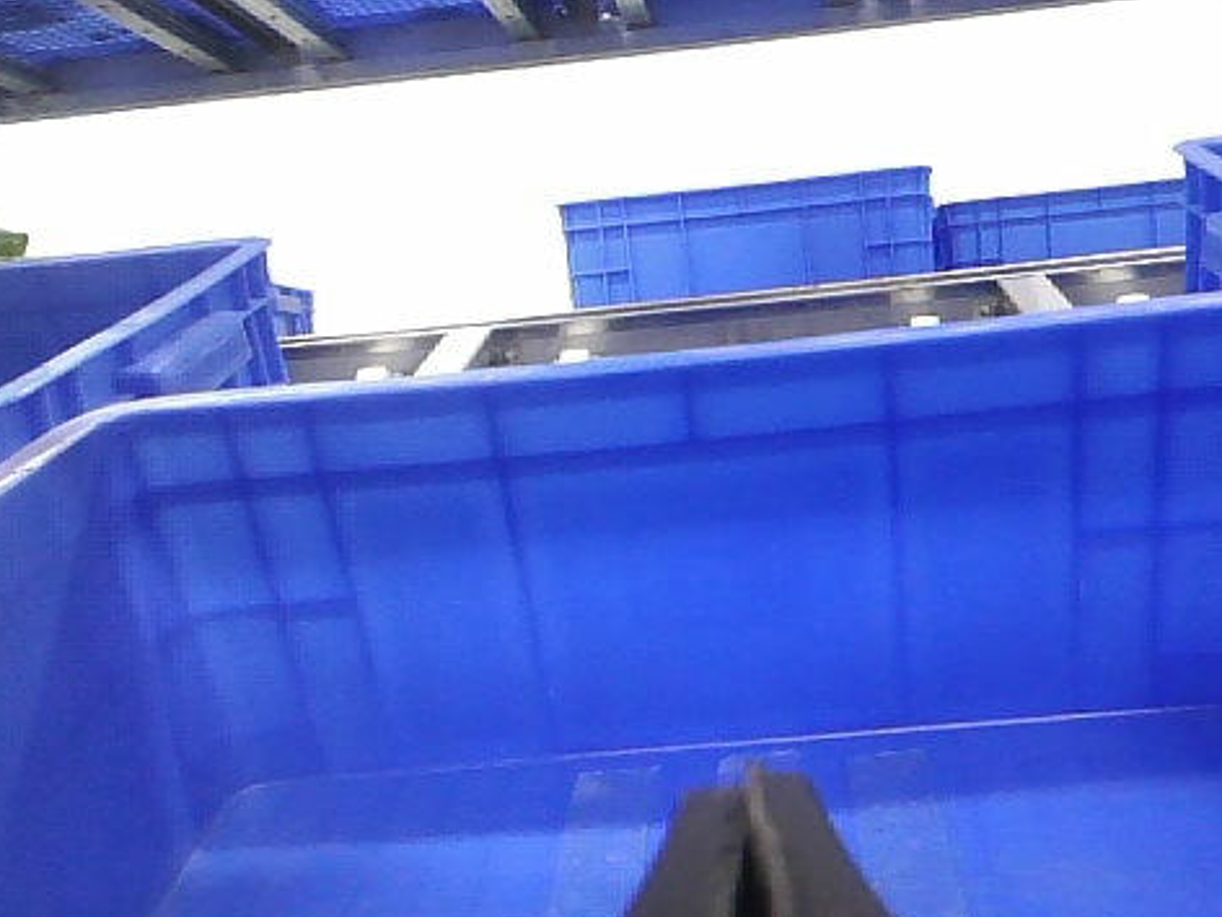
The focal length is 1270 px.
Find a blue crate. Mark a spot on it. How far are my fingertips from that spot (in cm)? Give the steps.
Where the fingertips would meet: at (754, 880), depth ≈ 11.7 cm
Blue crate: at (824, 229), depth ≈ 150.2 cm
Ahead = object depth - fingertip depth = 150.2 - 11.7 = 138.5 cm
Right of the fingertips ≈ 11.8 cm
Down from the fingertips ≈ -38.6 cm
Total distance = sqrt(ahead^2 + right^2 + down^2) = sqrt(138.5^2 + 11.8^2 + (-38.6)^2) = 144.3 cm
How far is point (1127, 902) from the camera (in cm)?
40.7
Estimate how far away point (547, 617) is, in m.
0.481
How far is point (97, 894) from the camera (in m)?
0.416
